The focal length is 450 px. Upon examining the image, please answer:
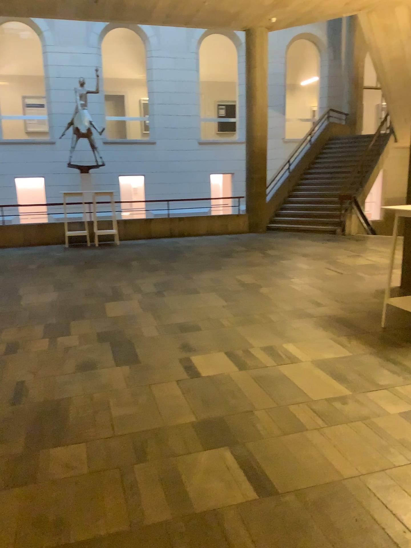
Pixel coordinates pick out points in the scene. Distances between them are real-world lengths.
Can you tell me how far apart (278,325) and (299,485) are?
2.40 metres

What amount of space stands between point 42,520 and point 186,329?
2.60 metres

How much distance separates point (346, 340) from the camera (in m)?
4.12

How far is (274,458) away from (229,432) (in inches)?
13.7

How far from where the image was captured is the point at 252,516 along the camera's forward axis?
205 centimetres

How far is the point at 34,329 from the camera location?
453cm

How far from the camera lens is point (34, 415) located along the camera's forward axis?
2.94m

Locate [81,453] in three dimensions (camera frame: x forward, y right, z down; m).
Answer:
(2.52, -0.68, 1.03)

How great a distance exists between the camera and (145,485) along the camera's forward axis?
2256 mm

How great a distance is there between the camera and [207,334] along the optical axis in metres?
4.40

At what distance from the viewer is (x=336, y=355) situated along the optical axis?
379 cm

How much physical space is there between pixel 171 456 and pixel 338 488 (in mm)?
880

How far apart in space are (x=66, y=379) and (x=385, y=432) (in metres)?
2.26

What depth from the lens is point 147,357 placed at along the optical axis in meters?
3.87

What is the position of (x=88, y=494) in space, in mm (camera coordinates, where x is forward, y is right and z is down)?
(2203, -566, 1098)

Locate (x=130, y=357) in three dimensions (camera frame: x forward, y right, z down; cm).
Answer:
(387, -63, 76)

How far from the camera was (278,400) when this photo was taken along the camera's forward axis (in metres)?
3.07
